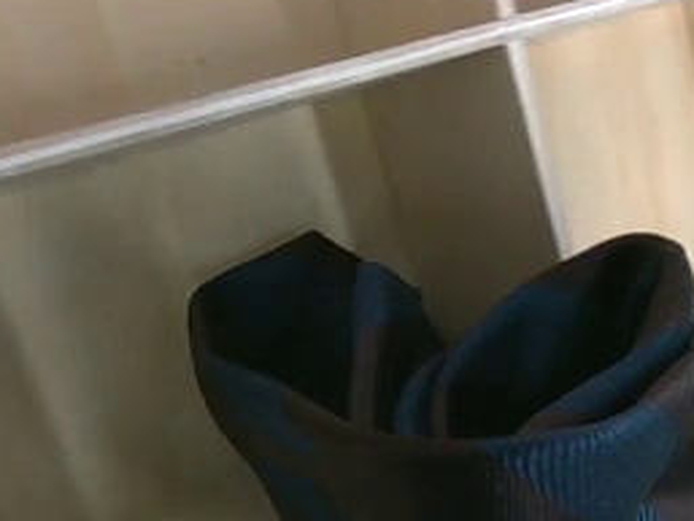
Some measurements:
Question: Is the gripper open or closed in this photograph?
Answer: The state of the gripper cannot be determined, as its fingers are not clearly visible.

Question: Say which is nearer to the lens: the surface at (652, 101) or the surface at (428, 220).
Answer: the surface at (428, 220)

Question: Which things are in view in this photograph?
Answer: Folded dark fabric and a pale compartmented container with whitish edges

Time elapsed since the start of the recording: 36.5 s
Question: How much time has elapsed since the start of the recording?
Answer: The time elapsed since the start of the recording is 36.5 seconds.

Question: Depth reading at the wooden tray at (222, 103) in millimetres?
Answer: about 150 mm

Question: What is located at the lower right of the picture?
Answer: Dark blue and brown folded fabric

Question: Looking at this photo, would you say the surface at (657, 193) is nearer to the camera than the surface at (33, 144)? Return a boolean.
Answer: false

